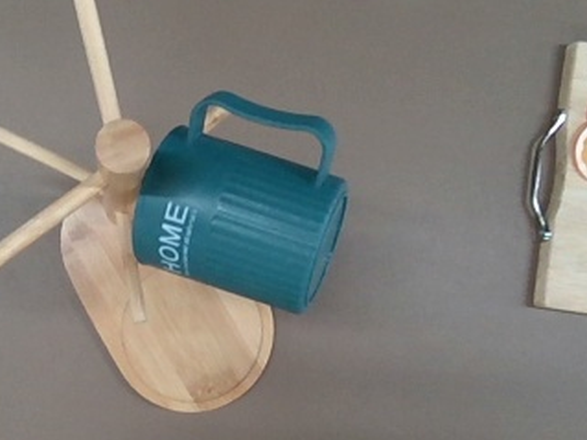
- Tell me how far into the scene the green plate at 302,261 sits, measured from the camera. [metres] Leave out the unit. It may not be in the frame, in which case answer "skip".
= skip
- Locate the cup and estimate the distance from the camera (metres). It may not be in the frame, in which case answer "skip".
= 241,231, 0.356 m
